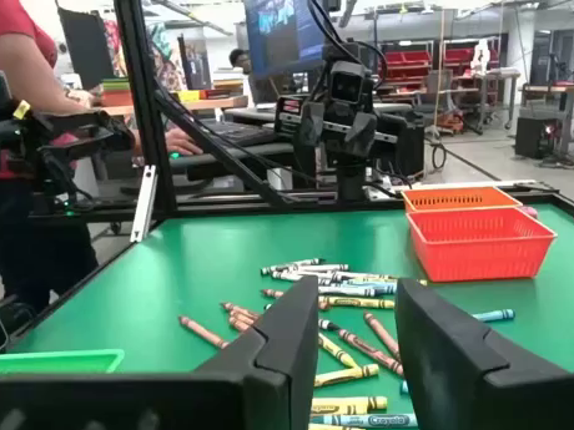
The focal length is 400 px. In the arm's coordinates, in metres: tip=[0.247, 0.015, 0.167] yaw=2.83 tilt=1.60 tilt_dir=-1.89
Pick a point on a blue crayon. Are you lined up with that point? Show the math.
Blue crayon: at (367, 421)
Spot straight below the gripper: below the picture
Offset right in the picture ~ 0.015 m
Offset up in the picture ~ 0.139 m
Picture right, in the arm's axes = (cos(yaw), sin(yaw)) = (cos(2.83), sin(2.83)) = (-0.952, 0.307)
Picture up, in the arm's axes = (-sin(yaw), cos(yaw)) = (-0.307, -0.952)
Move = offset right * picture right + offset up * picture up = 0.015 * (-0.952, 0.307) + 0.139 * (-0.307, -0.952) = (-0.057, -0.128) m
Goal = tip + move = (0.247, 0.015) + (-0.057, -0.128) = (0.190, -0.113) m
Distance to move = sqrt((-0.057)**2 + (-0.128)**2) = 0.140 m
Lined up (within 0.02 m)? 0.140 >= 0.02, so no
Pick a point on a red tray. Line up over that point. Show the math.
Red tray: at (476, 243)
Spot straight below the gripper: below the picture
Offset right in the picture ~ 0.180 m
Offset up in the picture ~ 0.373 m
Picture right, in the arm's axes = (cos(yaw), sin(yaw)) = (cos(2.83), sin(2.83)) = (-0.952, 0.307)
Picture up, in the arm's axes = (-sin(yaw), cos(yaw)) = (-0.307, -0.952)
Move = offset right * picture right + offset up * picture up = 0.180 * (-0.952, 0.307) + 0.373 * (-0.307, -0.952) = (-0.286, -0.300) m
Goal = tip + move = (0.247, 0.015) + (-0.286, -0.300) = (-0.039, -0.285) m
Distance to move = sqrt((-0.286)**2 + (-0.300)**2) = 0.414 m
Lined up before moving (within 0.02 m)? 0.414 >= 0.02, so no
